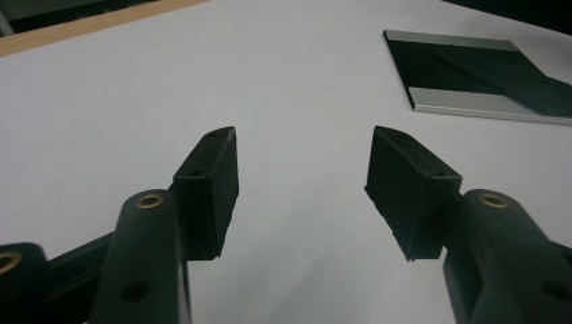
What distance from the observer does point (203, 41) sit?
336 millimetres

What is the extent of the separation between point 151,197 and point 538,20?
0.67 meters

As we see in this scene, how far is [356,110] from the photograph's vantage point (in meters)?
0.26

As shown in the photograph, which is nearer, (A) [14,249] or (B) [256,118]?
(A) [14,249]

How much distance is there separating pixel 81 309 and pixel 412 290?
145 millimetres

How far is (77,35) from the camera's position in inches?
12.72

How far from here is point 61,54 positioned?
29.3cm

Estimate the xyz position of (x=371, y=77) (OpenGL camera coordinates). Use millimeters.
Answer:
(88, 87, -302)

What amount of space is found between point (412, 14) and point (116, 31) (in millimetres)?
417

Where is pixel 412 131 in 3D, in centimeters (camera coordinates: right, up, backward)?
(10.5, 2.6, -24.3)

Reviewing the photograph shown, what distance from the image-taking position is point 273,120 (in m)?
0.24

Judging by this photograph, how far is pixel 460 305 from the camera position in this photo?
6.7cm

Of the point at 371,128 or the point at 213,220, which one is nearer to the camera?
the point at 213,220

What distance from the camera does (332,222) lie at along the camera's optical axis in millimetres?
178

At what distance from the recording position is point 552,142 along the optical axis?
0.25 meters

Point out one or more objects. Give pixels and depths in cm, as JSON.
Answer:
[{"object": "plate", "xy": [472, 74], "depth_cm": 31.1}]

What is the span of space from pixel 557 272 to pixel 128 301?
7.5 cm

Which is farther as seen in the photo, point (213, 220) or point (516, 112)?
point (516, 112)
